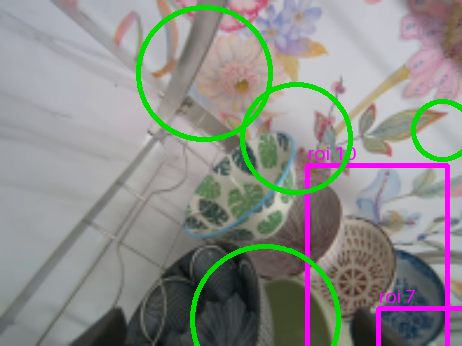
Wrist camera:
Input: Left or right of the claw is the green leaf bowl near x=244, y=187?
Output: Right.
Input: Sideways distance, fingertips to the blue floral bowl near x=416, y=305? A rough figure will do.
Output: Right: 213 mm.
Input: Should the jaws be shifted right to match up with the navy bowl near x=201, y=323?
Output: No.
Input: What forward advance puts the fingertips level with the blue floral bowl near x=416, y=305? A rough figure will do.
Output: 121 mm.
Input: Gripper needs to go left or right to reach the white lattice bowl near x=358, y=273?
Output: Right.
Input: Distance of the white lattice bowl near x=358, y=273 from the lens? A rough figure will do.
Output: 238 mm.
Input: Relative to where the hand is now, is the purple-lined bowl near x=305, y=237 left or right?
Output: Right.
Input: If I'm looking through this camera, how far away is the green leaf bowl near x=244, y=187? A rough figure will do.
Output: 270 mm.
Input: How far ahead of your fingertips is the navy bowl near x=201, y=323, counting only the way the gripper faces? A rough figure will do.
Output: 55 mm.
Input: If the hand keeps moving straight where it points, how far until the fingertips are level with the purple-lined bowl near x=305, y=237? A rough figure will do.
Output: 151 mm.
